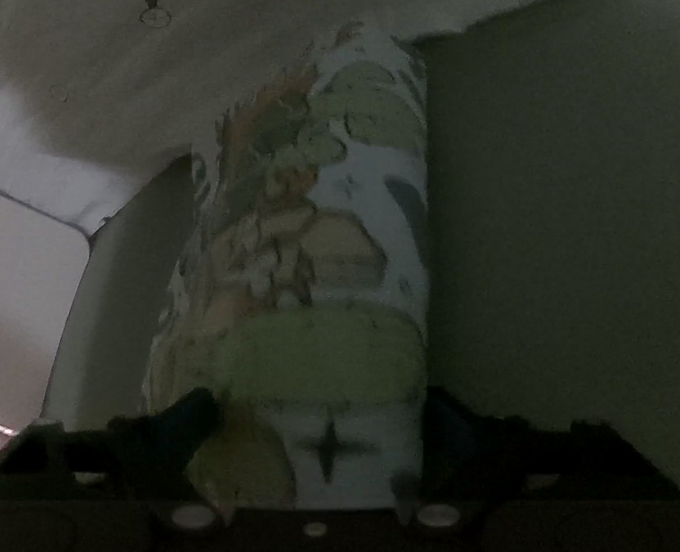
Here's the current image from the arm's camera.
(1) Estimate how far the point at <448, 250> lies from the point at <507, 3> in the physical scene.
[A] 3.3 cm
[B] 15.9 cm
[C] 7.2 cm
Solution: B
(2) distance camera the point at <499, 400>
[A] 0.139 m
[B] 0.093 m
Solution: A
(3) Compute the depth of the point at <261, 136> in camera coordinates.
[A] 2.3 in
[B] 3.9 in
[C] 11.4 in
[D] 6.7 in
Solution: D
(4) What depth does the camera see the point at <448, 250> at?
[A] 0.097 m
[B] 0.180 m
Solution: B
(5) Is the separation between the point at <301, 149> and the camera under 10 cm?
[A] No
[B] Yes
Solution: A
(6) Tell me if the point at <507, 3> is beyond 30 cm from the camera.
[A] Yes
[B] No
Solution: B
